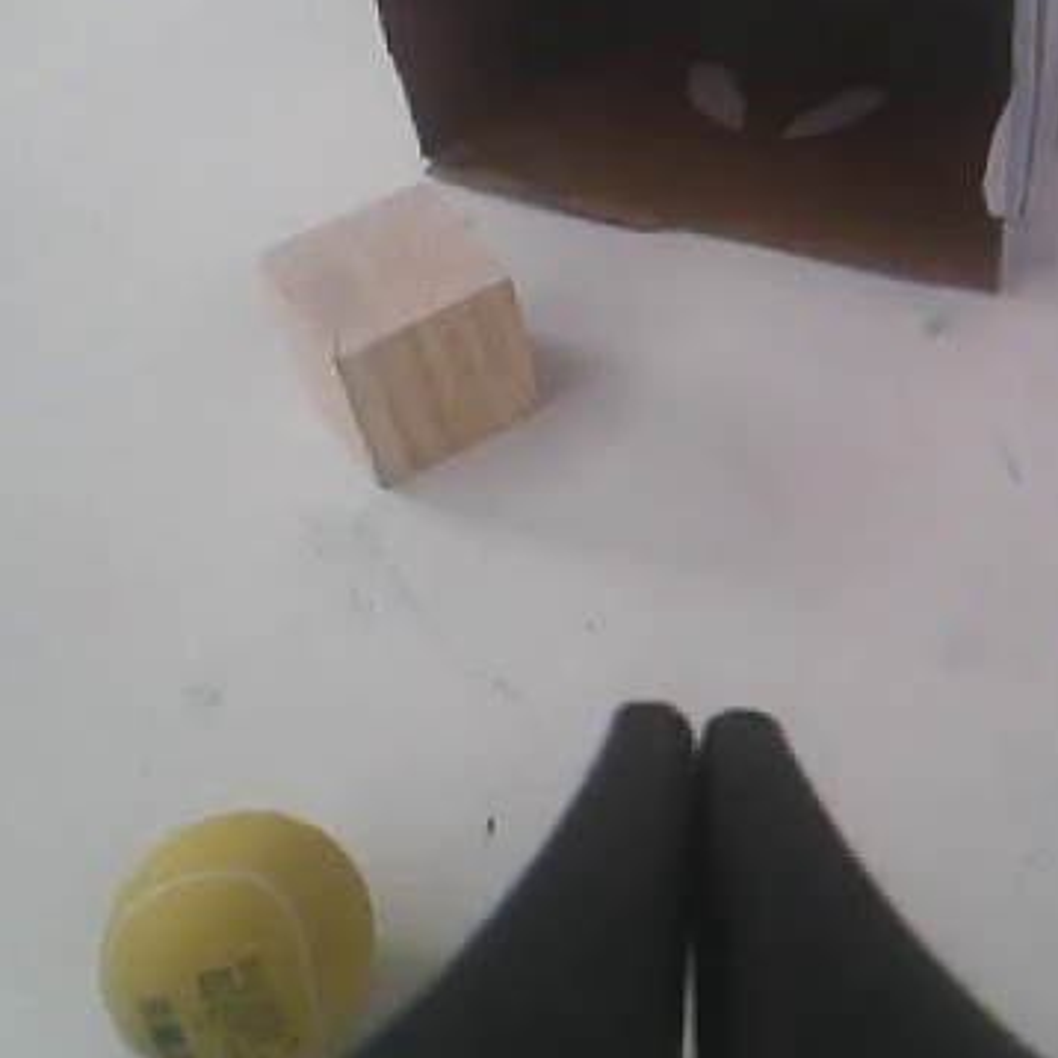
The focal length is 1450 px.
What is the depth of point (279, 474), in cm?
47.6
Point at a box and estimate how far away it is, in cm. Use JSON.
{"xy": [731, 33], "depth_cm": 63.0}
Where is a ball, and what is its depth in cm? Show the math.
Position in the image: (234, 947)
Edges: (101, 948), (373, 948)
Size in pixels = 373 - 101 = 272 px
Real size ≈ 5.8 cm
Distance from the camera = focal length * real size / size in pixels = 1450 * 5.8 / 272 = 30.9 cm
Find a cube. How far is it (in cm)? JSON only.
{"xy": [400, 329], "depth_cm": 42.8}
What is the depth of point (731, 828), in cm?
9.5
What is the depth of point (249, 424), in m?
0.493
